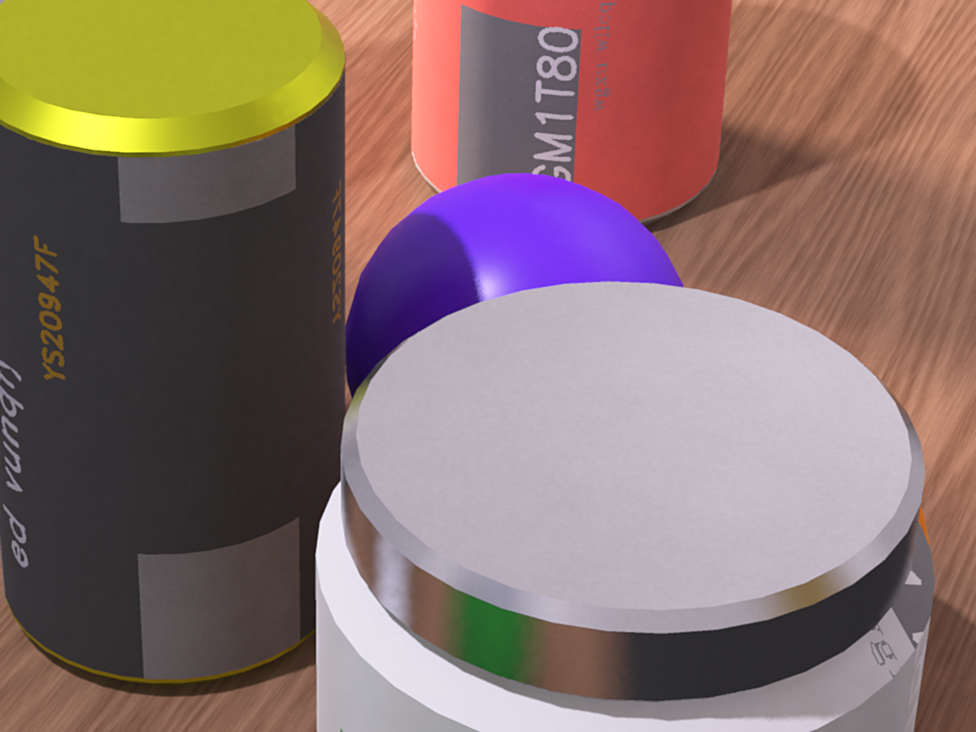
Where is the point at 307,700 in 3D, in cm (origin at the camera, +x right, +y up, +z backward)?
(-3.4, -6.2, -54.7)

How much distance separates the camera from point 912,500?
38.0 cm

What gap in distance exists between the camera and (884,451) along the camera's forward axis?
1.270 feet

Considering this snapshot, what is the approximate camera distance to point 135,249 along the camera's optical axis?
49.0 cm

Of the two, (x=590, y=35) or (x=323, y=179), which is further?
(x=590, y=35)

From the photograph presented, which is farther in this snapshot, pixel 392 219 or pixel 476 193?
pixel 392 219

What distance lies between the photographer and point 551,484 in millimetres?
379

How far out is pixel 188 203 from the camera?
0.49 m

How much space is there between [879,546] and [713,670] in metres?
0.03

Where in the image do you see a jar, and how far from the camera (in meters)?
(623,526), 0.372 meters

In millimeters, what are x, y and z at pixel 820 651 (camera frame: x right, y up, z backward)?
(42, -36, -370)

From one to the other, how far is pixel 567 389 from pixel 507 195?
172 millimetres

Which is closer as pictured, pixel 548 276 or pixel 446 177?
pixel 548 276

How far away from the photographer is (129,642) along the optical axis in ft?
1.77

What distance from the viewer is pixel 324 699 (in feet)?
1.31

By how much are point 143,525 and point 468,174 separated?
0.595 feet

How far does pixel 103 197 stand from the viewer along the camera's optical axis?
0.48m

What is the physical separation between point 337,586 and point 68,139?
12.2cm
